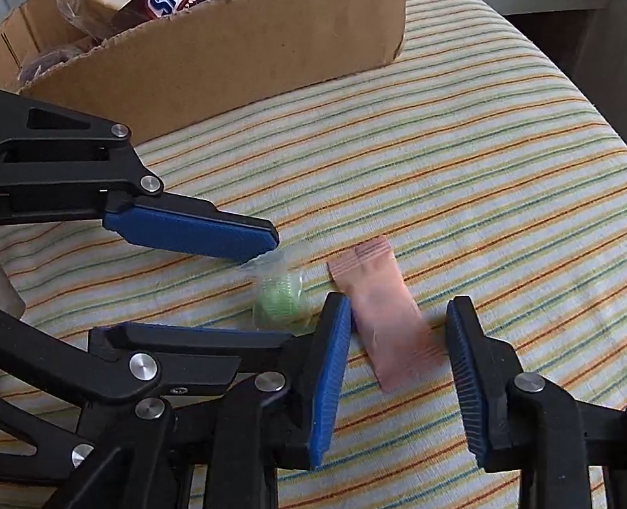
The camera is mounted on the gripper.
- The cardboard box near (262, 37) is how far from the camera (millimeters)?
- 146 millimetres.
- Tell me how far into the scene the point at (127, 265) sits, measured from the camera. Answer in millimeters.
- 150 millimetres.
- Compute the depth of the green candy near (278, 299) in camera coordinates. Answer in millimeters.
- 129 millimetres.
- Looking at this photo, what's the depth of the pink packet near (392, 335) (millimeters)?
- 121 millimetres.
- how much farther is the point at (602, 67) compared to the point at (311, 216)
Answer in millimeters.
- 312 millimetres.
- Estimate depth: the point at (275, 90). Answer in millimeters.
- 178 millimetres.
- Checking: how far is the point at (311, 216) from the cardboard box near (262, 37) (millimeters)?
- 77 millimetres.
